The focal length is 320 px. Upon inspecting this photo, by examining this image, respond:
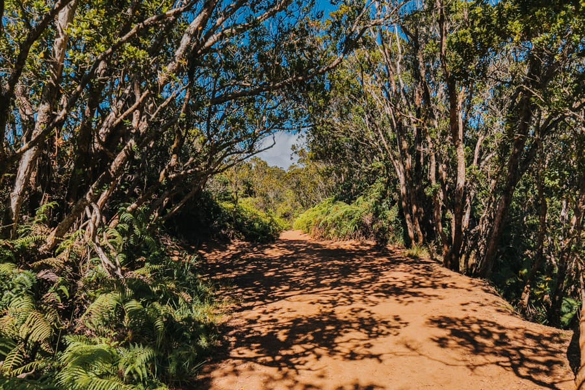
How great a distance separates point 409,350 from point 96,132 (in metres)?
5.88

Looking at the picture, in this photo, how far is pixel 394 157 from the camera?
11.2m

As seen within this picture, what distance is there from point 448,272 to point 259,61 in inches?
267

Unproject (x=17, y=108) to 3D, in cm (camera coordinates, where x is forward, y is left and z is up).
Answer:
(592, 504, 159)

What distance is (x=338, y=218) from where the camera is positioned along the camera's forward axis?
14039 millimetres

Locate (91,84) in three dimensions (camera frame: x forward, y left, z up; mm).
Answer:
(4945, 3073, 1688)

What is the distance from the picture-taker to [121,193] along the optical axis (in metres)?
8.42

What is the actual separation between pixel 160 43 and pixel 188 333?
4.73m

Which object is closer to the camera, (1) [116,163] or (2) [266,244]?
(1) [116,163]

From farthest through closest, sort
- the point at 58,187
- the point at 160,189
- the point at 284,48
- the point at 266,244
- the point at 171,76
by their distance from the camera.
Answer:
1. the point at 266,244
2. the point at 160,189
3. the point at 284,48
4. the point at 58,187
5. the point at 171,76

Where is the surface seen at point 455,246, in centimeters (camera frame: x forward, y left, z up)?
(806, -407, -127)

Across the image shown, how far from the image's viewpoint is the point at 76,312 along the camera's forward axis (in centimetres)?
414

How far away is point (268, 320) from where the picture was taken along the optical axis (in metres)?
5.27

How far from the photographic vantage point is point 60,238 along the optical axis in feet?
16.0

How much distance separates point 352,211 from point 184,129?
8304 mm

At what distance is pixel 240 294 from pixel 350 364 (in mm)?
3335

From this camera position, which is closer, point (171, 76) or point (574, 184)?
point (171, 76)

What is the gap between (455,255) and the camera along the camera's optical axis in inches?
321

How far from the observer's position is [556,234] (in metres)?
7.05

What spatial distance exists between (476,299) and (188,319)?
4.91 meters

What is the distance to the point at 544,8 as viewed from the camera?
470cm

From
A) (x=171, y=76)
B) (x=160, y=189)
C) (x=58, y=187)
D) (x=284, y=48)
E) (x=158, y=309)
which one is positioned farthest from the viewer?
(x=160, y=189)
